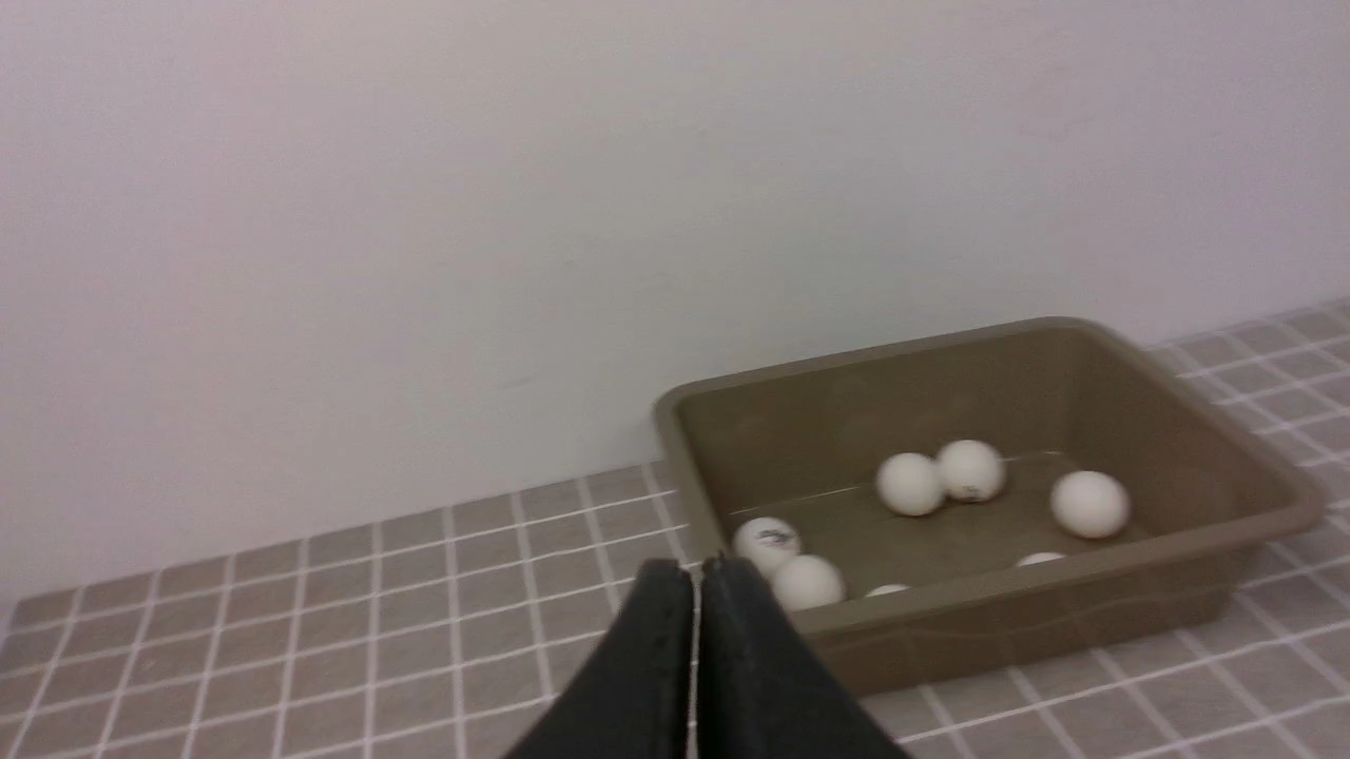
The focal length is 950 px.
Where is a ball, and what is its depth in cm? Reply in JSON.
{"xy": [1090, 499], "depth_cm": 55.6}
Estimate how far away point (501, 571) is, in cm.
58.9
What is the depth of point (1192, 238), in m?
0.738
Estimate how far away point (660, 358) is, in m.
0.655
